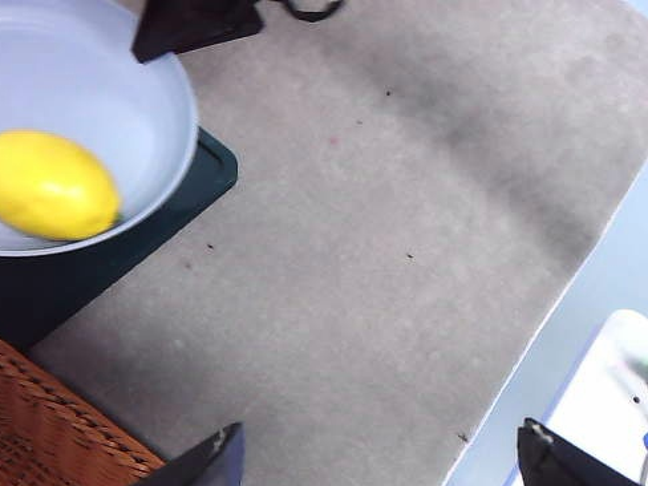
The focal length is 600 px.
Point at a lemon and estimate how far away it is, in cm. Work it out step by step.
Pixel: (45, 183)
Endpoints: (32, 236), (53, 134)
Size in the image = √((53 − 32)² + (236 − 134)²) = 104 px
True size ≈ 6.4 cm
Depth = focal length × true size / size in the image = 600 × 6.4 / 104 = 36.9 cm
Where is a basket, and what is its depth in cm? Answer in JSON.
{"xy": [41, 465], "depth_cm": 37.8}
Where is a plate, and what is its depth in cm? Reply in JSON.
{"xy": [69, 80], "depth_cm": 41.1}
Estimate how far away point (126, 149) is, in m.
0.420
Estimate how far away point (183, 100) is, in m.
0.422
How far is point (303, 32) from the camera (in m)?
0.618
